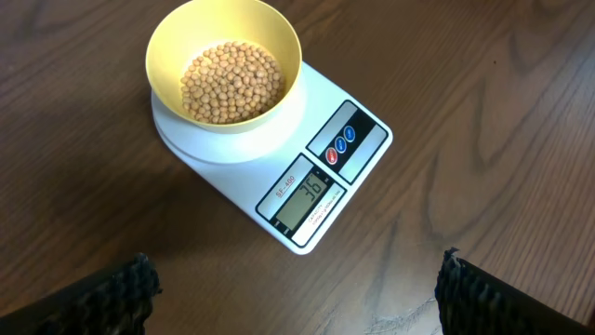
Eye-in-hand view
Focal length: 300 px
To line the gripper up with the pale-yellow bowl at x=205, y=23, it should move 8.2 cm left and 7.0 cm up.
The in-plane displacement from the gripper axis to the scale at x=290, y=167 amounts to 0.8 cm left and 4.9 cm down.
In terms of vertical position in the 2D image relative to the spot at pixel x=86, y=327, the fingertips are further up.
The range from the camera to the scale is 27.5 cm.
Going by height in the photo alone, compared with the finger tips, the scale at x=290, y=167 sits higher.
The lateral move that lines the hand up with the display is 0.9 cm right.
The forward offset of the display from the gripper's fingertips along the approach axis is 16.5 cm.
